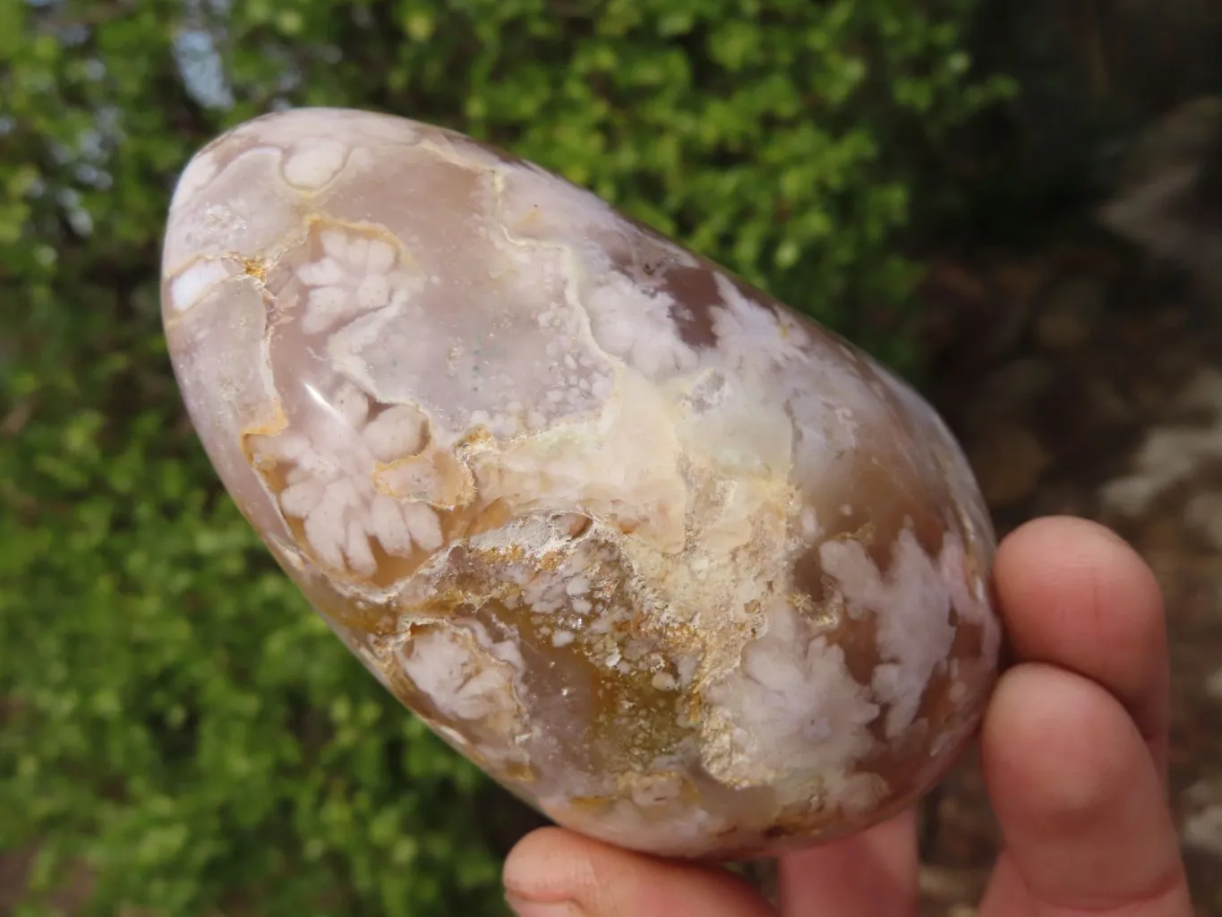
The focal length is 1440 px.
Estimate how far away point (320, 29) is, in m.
0.19
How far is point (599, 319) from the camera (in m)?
0.14
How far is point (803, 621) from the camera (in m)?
0.14
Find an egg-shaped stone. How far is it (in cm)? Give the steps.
Position in the image: (578, 488)
Opposite edges: (181, 183), (944, 763)
Apparent size = sqrt((944 - 181)^2 + (763 - 183)^2) = 958 px
Actual size: about 9.4 cm
Depth = focal length * actual size / apparent size = 1440 * 9.4 / 958 = 14.1 cm
